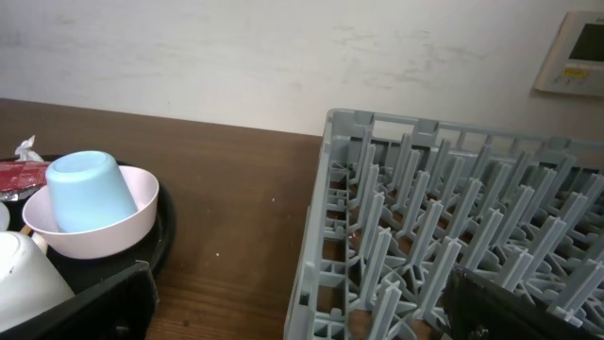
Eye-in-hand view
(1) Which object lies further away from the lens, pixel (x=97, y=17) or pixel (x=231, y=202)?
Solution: pixel (x=97, y=17)
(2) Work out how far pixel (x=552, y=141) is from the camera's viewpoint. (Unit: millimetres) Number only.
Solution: 405
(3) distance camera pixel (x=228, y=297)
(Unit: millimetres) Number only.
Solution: 283
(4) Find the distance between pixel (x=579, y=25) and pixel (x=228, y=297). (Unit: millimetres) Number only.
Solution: 620
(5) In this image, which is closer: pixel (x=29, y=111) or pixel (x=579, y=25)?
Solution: pixel (x=579, y=25)
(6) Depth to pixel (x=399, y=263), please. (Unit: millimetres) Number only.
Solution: 314
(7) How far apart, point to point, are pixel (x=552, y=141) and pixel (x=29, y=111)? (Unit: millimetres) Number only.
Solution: 916
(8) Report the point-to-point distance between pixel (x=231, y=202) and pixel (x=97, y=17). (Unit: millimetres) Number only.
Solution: 461
